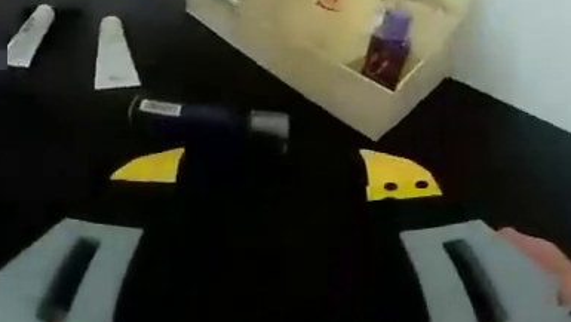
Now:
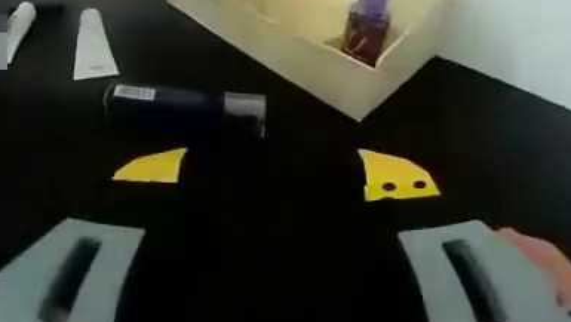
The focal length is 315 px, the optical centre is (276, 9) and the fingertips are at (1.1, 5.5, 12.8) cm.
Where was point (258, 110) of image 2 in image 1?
[282, 129]
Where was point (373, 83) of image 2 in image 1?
[391, 106]
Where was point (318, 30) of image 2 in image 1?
[338, 50]
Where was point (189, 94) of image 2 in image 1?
[214, 111]
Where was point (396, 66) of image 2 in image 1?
[413, 88]
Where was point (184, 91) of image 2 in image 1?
[209, 108]
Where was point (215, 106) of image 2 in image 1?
[241, 124]
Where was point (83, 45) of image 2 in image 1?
[104, 54]
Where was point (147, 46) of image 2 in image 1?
[167, 57]
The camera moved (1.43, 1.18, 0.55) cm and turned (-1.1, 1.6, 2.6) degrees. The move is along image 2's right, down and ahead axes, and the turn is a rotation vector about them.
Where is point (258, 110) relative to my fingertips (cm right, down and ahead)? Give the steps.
Match in image 1: (282, 129)
Lens distortion: small
With the camera's turn undone = (282, 129) rotated by (1.1, -1.6, -2.6) degrees = (278, 122)
Shift in x = 278 − 258 = 20 px
Pixels from centre = 278 − 276 = 2 px
Depth = (focal length × move right − pixels from centre × move ahead) ÷ shift = (315 × 1.43 − 2 × 0.55) ÷ 20 = (450.45 − 1.1) ÷ 20 = 449.35 ÷ 20 = 22.5 cm
Right of the camera ≈ -1.3 cm
Down from the camera ≈ 7.5 cm
Offset = (right, down, depth) − fingertips = (-1.3, 7.5, 22.5) − (1.1, 5.5, 12.8) = (-2.4, 2.0, 9.7) cm
Would closing now pinch that exact spot? no
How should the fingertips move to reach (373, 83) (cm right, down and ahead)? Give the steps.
Match in image 1: (391, 106)
Lens distortion: too large to triangulate
Depth by eye ≈ 23.6 cm
Right of the camera ≈ 7.6 cm
Down from the camera ≈ 5.9 cm
Offset = (right, down, depth) − fingertips = (7.6, 5.9, 23.6) − (1.1, 5.5, 12.8) = (6.5, 0.4, 10.8) cm
Would closing now pinch that exact spot? no
